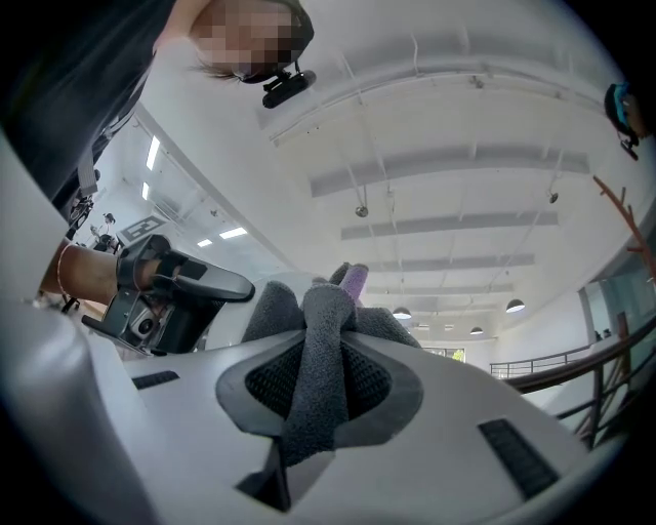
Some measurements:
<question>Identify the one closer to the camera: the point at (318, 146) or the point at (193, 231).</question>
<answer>the point at (318, 146)</answer>
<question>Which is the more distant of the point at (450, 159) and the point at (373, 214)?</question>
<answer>the point at (373, 214)</answer>
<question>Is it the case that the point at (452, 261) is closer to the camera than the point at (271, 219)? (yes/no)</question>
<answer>no</answer>
